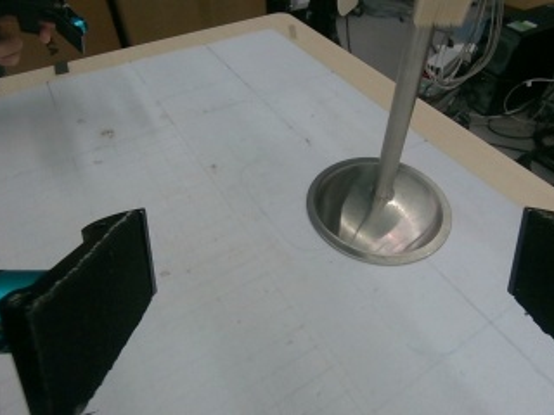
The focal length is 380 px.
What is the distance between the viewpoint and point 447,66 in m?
1.573

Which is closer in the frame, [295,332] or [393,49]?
[295,332]

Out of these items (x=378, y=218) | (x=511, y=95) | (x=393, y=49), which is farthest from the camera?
(x=393, y=49)

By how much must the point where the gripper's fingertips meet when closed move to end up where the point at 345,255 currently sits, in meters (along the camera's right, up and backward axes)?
(0.050, -0.038, -0.235)

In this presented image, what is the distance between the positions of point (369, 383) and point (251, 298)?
11.3cm

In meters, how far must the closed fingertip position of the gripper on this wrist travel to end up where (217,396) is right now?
0.210

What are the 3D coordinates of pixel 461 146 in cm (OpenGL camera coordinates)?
(23.4, 7.8, -46.7)

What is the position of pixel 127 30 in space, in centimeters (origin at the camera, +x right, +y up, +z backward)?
(-68.3, 81.2, -173.4)

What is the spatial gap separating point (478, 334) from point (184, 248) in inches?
10.36

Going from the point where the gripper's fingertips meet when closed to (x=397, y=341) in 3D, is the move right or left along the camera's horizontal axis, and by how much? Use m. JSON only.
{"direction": "right", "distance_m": 0.081}

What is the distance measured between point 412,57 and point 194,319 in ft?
0.857

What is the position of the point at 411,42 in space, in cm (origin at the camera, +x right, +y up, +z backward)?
(9.5, 11.7, -26.1)

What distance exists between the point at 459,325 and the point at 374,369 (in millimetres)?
80

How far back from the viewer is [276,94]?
536 mm

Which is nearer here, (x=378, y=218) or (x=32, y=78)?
(x=378, y=218)

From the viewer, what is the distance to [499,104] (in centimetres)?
148.0

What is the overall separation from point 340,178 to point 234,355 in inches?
8.44

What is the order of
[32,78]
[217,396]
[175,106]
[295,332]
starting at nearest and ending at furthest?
[217,396] → [295,332] → [175,106] → [32,78]

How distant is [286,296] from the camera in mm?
320

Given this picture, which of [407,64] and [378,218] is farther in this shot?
[378,218]

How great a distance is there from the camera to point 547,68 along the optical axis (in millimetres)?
1438

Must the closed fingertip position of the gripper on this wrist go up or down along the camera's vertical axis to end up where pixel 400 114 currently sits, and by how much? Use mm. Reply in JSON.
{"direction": "up", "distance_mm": 81}

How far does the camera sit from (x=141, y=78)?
1.875ft

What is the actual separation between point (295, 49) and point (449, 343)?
51.3 cm

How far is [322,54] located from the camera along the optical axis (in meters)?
0.631

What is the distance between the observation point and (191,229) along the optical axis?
374mm

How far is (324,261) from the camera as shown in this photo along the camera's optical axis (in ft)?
1.126
